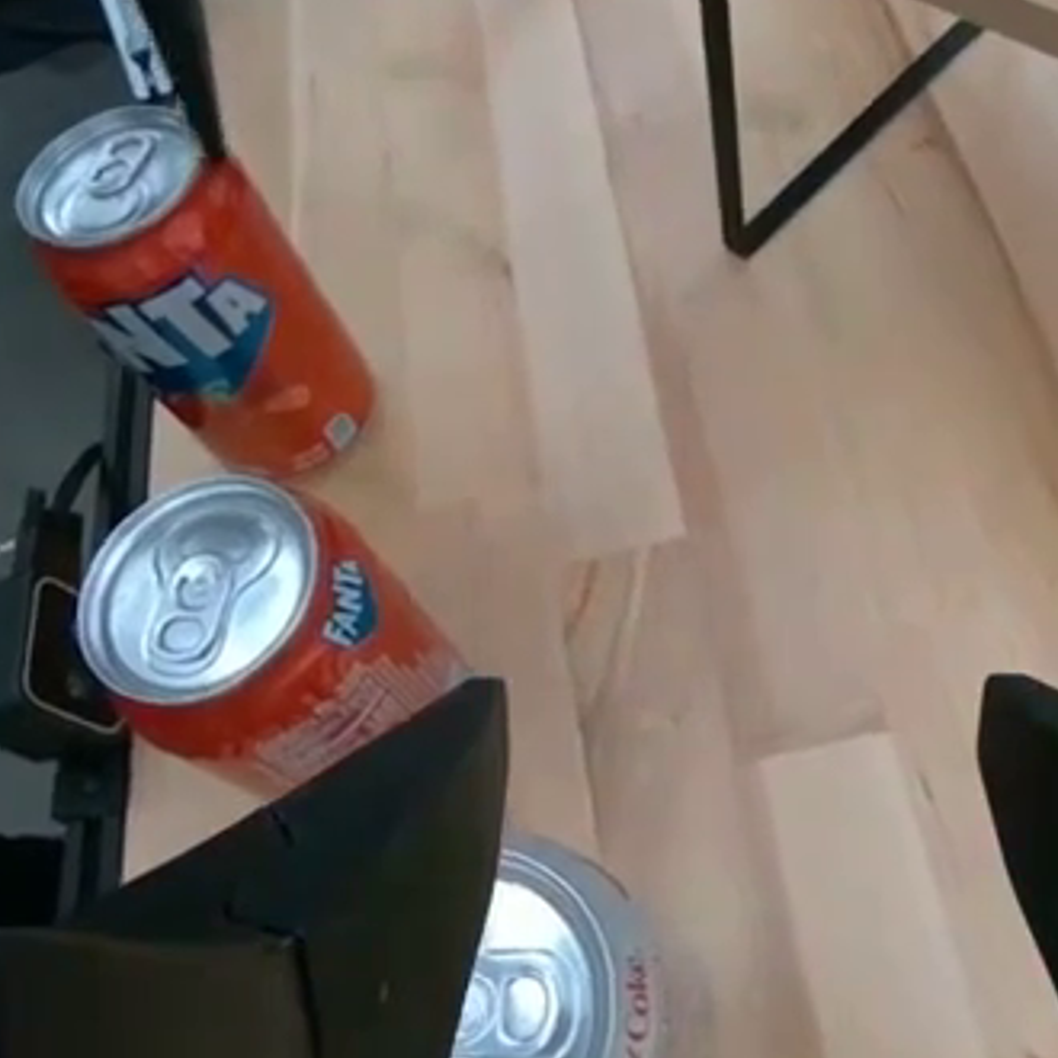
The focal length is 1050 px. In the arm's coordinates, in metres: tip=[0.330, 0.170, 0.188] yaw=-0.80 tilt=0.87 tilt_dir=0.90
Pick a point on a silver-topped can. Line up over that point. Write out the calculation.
Silver-topped can: pixel (546, 985)
Spot straight below the gripper: (817, 958)
Offset right in the image ~ -0.044 m
Offset up in the image ~ -0.019 m
Image right, in the arm's axes = (cos(yaw), sin(yaw)) = (cos(-0.80), sin(-0.80)) = (0.697, -0.717)
Image up, in the arm's axes = (-sin(yaw), cos(yaw)) = (0.717, 0.697)
Move = offset right * image right + offset up * image up = -0.044 * (0.697, -0.717) + (-0.019) * (0.717, 0.697) = (-0.044, 0.018) m
New position = tip + move = (0.330, 0.170) + (-0.044, 0.018) = (0.286, 0.188) m
Length of the move = sqrt((-0.044)**2 + 0.018**2) = 0.048 m
Lined up before the move (within 0.02 m)? 0.048 >= 0.02, so no
